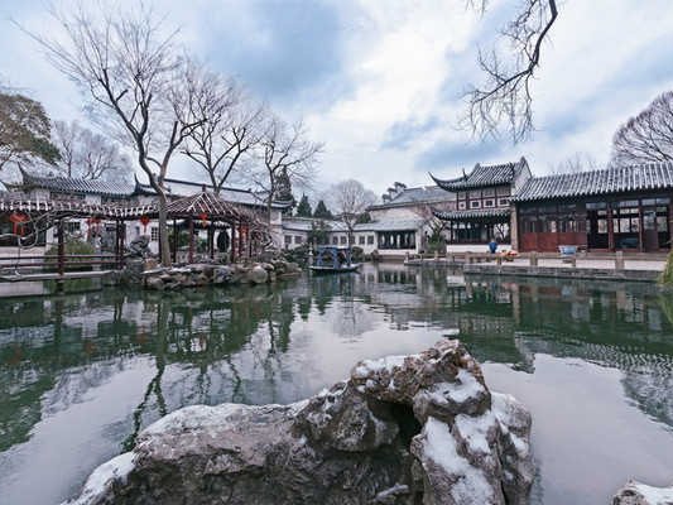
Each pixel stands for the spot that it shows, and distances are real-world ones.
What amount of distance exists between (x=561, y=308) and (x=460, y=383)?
724 cm

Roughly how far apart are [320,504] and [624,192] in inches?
827

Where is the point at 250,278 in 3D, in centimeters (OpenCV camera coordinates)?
(-315, 96, 1381)

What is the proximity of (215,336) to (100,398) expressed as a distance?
2365 mm

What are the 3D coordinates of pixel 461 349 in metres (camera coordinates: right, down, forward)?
(0.77, 0.59, 2.26)

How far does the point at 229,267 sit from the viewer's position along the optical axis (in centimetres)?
1387

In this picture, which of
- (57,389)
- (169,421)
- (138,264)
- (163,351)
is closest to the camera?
(169,421)

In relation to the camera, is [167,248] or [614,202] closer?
[167,248]

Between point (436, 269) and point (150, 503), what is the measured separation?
65.2 ft

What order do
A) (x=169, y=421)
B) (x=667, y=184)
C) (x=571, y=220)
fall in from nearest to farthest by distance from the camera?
(x=169, y=421) → (x=667, y=184) → (x=571, y=220)

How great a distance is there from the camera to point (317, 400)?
2390 millimetres

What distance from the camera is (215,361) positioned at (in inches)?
191

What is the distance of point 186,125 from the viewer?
14.1 meters

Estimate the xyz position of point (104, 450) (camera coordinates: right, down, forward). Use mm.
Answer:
(-1753, 1496, 2866)

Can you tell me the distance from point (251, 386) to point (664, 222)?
22.1 metres

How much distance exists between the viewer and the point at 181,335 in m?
6.29

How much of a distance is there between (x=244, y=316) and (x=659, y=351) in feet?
22.8

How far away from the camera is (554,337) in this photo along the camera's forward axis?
5.67m

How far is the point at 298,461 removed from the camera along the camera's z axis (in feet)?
7.18

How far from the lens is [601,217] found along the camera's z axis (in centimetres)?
1943

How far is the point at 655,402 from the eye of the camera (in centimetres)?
334

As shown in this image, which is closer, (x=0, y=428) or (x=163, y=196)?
(x=0, y=428)
